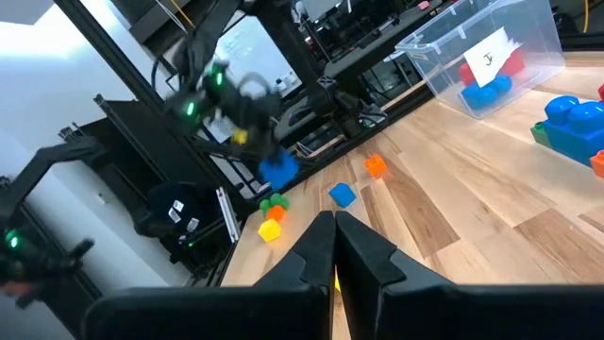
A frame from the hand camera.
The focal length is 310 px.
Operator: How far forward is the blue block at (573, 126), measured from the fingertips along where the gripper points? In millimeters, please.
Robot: 194 millimeters.
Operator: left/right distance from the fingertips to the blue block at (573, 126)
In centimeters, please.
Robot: Close to 24.5 centimeters right.
